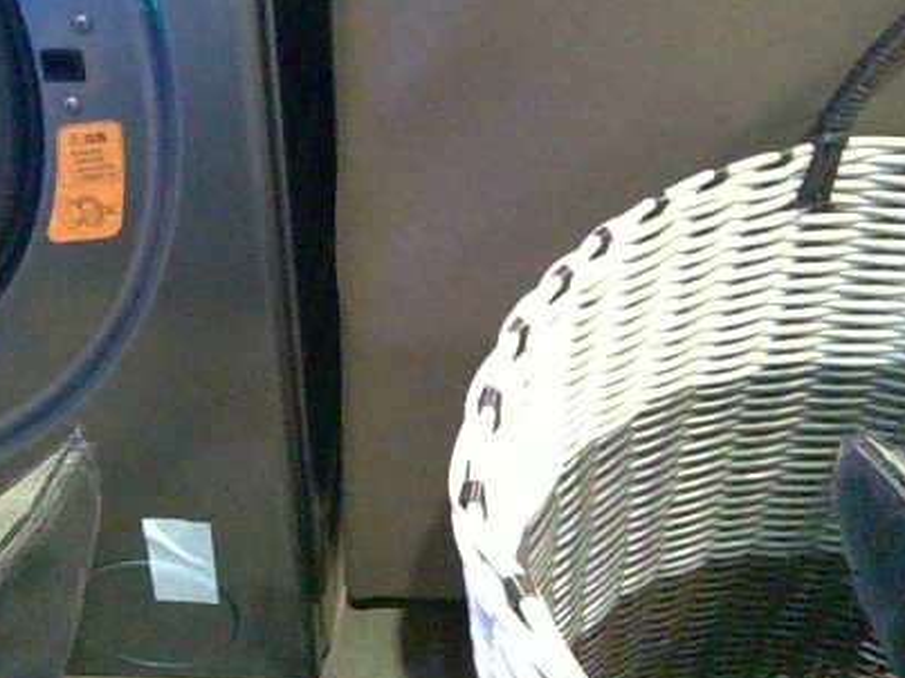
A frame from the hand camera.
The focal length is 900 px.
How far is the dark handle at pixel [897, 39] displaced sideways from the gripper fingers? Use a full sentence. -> The left/right displacement of the dark handle at pixel [897, 39] relative to the tool tip is 19.9 centimeters right.
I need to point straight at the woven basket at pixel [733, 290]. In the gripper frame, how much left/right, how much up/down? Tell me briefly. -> It's 14.7 centimeters right and 13.7 centimeters down.
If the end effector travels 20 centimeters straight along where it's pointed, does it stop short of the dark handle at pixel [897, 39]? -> yes
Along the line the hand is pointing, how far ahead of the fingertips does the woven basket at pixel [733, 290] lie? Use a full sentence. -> The woven basket at pixel [733, 290] lies ahead of the gripper tips, along the gripper axis, by 25.2 centimeters.
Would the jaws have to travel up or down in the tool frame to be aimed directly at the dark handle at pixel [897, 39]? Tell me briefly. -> The gripper should go down.
